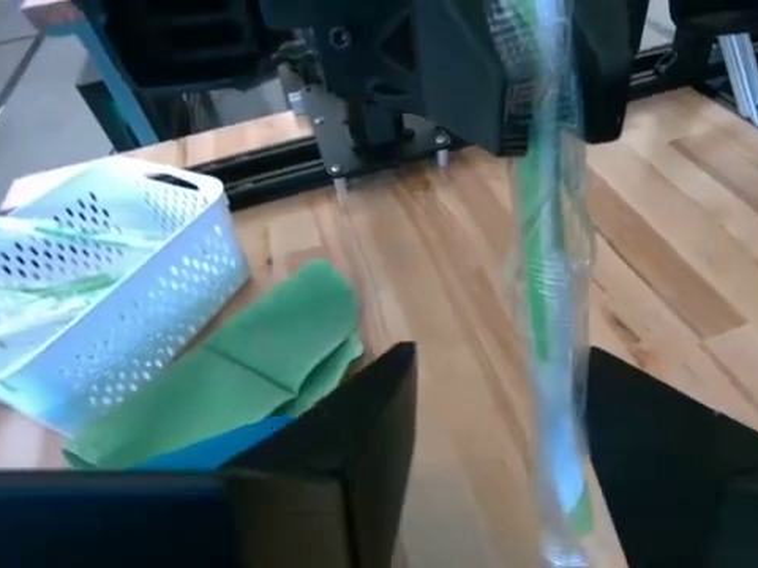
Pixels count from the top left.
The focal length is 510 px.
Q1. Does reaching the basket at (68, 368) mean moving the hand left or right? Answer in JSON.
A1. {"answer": "left"}

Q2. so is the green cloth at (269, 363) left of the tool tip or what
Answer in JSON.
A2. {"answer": true}

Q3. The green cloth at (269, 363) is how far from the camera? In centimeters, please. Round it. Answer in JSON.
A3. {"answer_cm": 35}

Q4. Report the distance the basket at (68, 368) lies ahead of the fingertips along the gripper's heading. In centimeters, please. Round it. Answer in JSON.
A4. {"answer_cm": 16}

